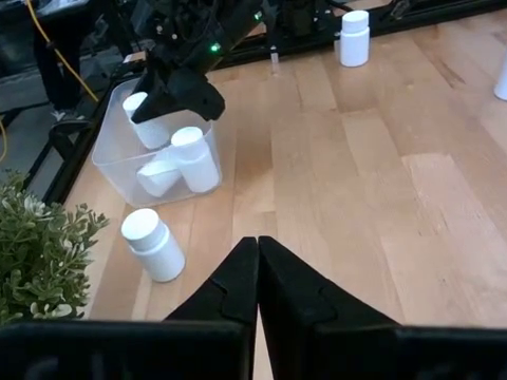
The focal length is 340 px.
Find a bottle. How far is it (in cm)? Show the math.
Pixel: (146, 233)
Edges: (137, 257), (170, 232)
Size in pixels = sqrt((170 - 137)**2 + (257 - 232)**2) = 41 px
Actual size ~ 3.7 cm
Distance from the camera = focal length * actual size / size in pixels = 340 * 3.7 / 41 = 30.7 cm
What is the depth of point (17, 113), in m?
2.874
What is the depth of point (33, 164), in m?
2.215
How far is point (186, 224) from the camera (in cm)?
38.7
